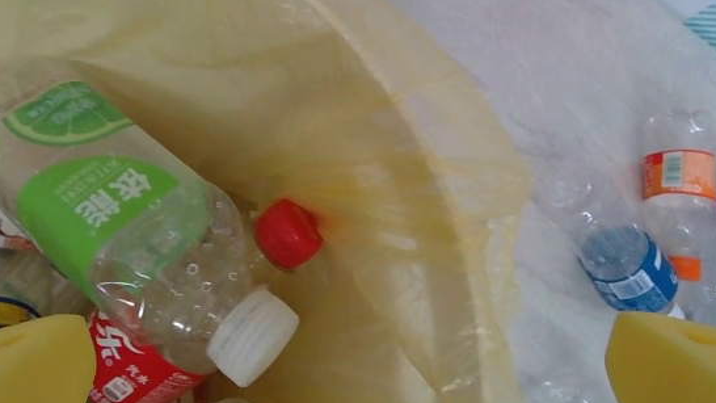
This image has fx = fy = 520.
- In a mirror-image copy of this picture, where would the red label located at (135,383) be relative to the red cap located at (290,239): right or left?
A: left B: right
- B
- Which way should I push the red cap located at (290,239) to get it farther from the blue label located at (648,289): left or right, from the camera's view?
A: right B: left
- B
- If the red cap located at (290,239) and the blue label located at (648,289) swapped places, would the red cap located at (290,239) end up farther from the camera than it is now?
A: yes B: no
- A
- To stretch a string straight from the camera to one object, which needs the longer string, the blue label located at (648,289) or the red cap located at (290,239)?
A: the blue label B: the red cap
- A
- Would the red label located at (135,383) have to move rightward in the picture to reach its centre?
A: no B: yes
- B
